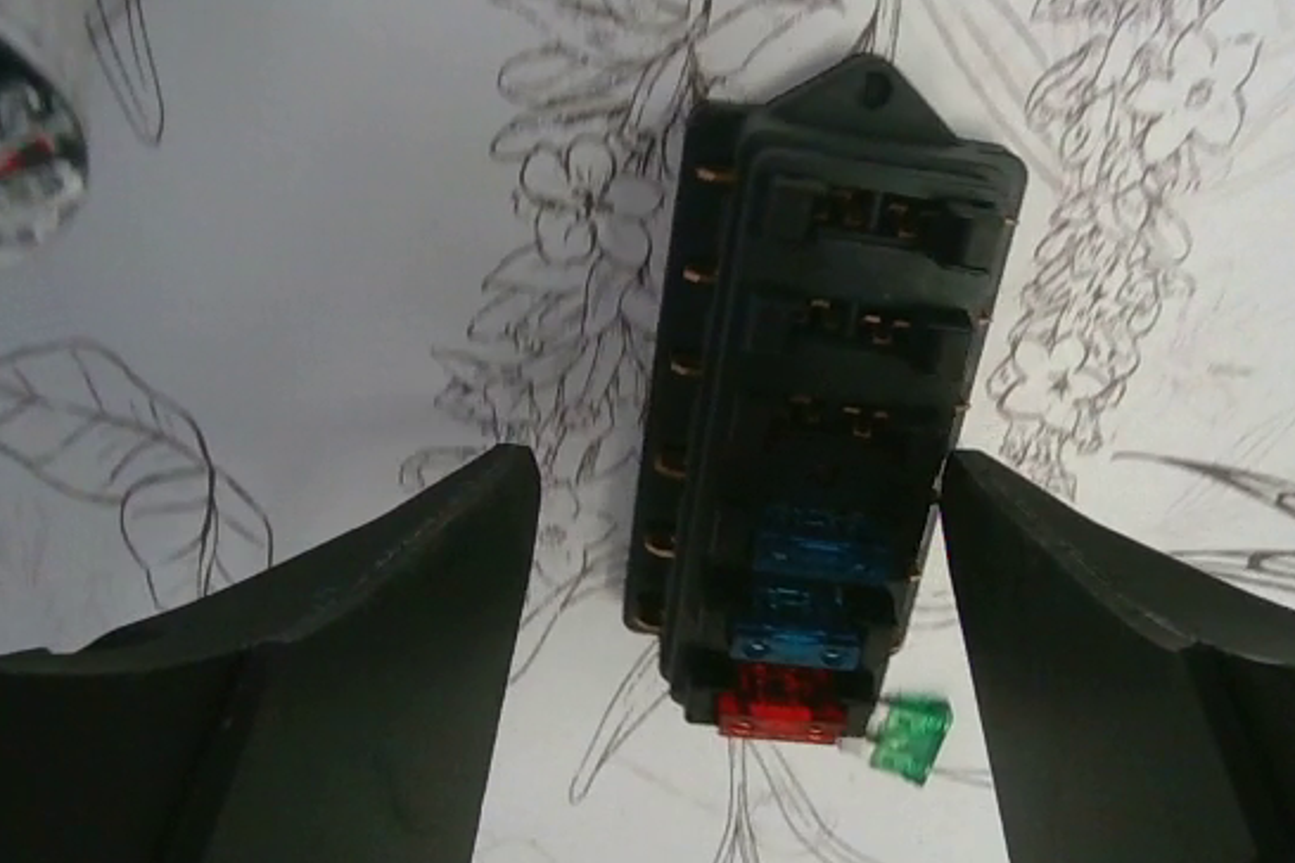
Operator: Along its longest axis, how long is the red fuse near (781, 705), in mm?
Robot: 20 millimetres
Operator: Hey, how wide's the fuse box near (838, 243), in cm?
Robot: 4.7 centimetres
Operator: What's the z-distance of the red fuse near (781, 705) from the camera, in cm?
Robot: 15.0 centimetres
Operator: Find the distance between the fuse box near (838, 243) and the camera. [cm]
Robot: 12.9 centimetres
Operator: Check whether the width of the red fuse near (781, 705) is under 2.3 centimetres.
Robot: Yes
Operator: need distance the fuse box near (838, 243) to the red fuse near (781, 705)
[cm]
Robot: 7.6 centimetres
